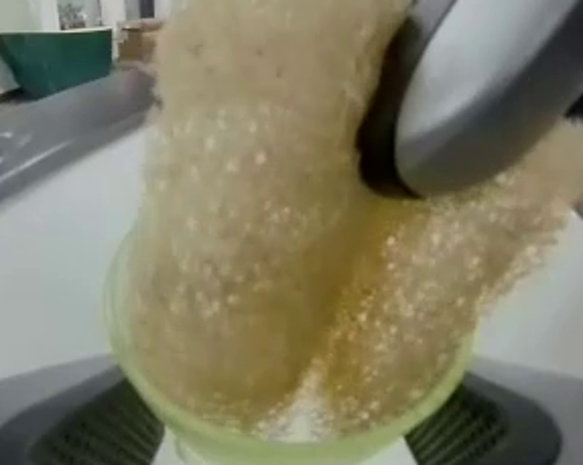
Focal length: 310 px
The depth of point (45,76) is 6.6ft.
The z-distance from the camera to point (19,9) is 6.3ft.
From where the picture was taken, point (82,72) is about 7.7ft away.
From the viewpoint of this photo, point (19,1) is 6.2ft away.
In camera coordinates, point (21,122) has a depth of 0.5ft.
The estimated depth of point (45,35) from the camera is 6.0ft.
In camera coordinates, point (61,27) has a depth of 8.0ft.
